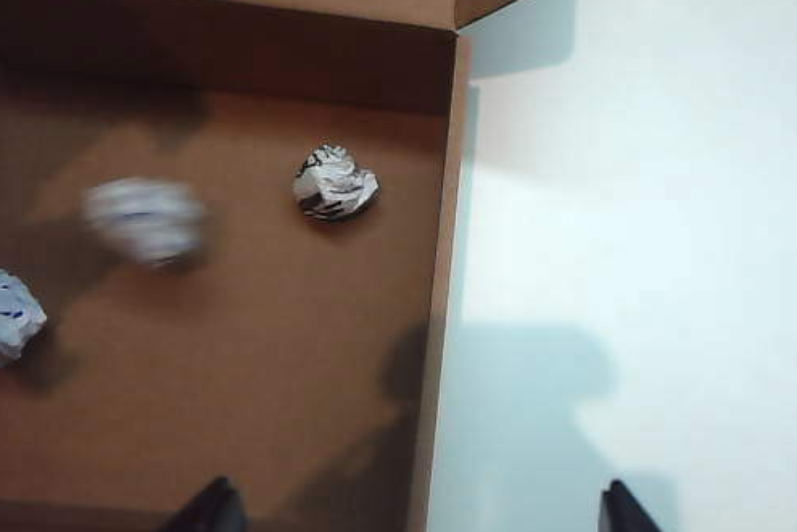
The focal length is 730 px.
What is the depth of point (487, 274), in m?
0.309
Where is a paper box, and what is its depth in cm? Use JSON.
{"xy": [197, 8], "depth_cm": 27.9}
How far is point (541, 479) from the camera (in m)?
0.282
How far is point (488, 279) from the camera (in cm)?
30.8
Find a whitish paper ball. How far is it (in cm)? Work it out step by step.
Pixel: (7, 315)
Endpoints: (8, 274), (8, 363)
Apparent size = 363 − 274 = 89 px
Actual size ≈ 3.2 cm
Depth = focal length × actual size ÷ apparent size = 730 × 3.2 ÷ 89 = 26.2 cm
